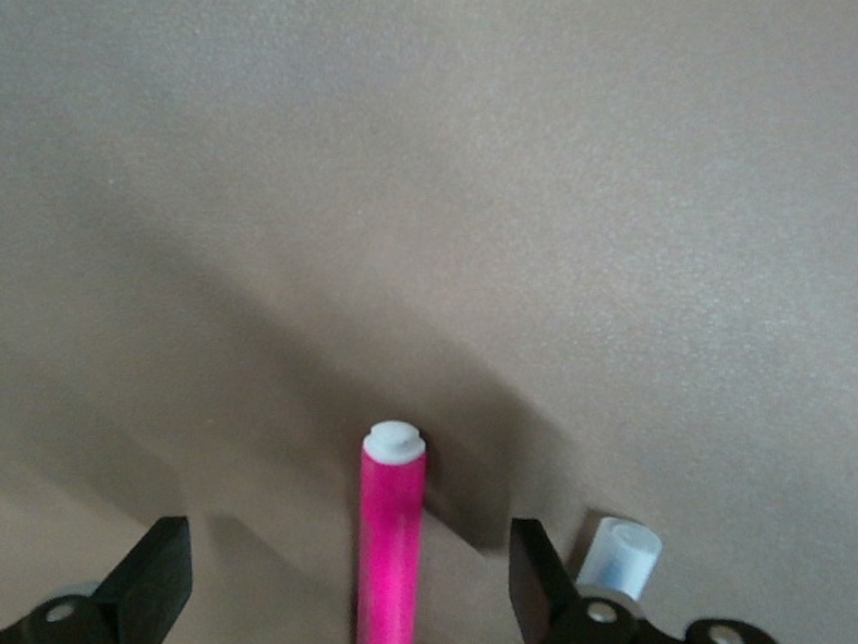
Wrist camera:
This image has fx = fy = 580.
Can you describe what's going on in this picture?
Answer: A bright pink, marker-like cylinder with a white end sits between two dark gripper jaws at the bottom of the view. A pale, translucent cylindrical object is partly visible near the right jaw. The rest is a plain greyish-beige surface with soft shadows across it.
How far to the left or right of where the gripper is pointing is the pink marker at [391, 574], in m?
Answer: right by 0.01
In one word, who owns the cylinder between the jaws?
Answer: Unknown.
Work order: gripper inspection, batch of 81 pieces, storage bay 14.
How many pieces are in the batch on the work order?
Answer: The batch has 81 pieces.
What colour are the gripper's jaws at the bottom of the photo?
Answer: The gripper's jaws are black.
